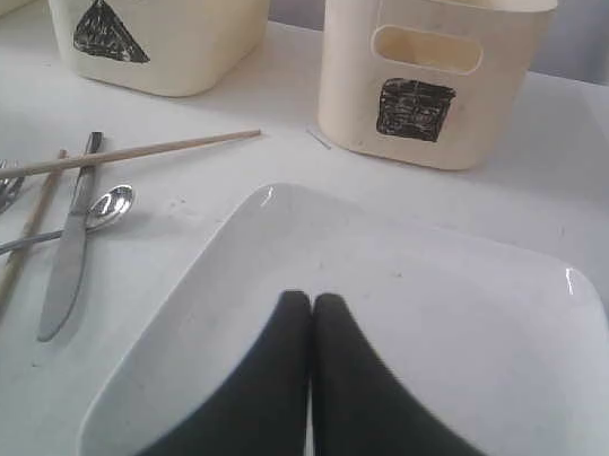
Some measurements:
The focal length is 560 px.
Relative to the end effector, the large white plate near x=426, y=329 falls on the right.
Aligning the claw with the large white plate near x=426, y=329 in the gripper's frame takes 6.9 cm to the right and 12.5 cm down.
